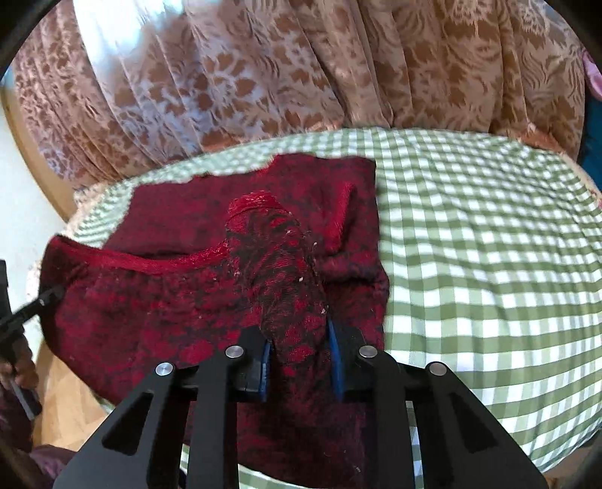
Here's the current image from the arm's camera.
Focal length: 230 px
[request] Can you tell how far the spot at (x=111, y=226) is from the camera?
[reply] 43.4 cm from the camera.
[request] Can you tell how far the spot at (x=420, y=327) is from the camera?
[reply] 15.6 cm from the camera.
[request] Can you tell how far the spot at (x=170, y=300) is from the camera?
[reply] 18.7 cm from the camera.
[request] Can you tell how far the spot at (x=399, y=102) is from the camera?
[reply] 34.8 cm from the camera.
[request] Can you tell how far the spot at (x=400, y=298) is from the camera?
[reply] 17.8 cm from the camera.
